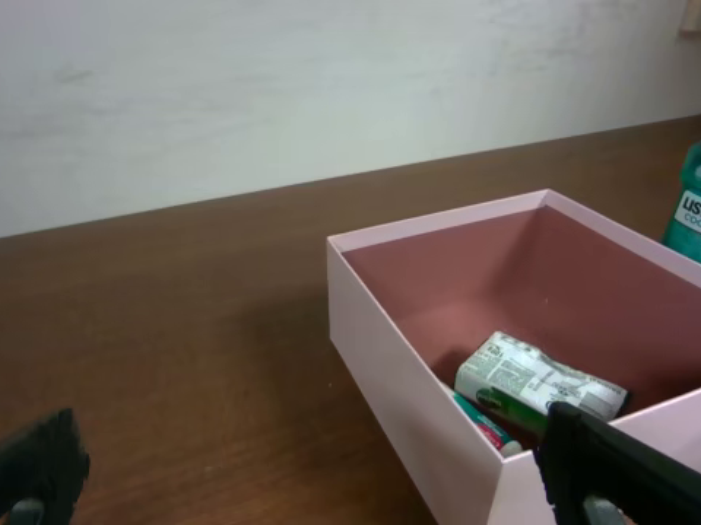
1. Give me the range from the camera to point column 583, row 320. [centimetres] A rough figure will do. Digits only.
38
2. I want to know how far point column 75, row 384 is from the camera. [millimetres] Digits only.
341
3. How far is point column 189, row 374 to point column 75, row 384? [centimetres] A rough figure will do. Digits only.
9
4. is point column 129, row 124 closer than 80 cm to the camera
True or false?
True.
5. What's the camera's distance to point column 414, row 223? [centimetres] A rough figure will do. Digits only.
35
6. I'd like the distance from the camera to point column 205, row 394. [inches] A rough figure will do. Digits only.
13
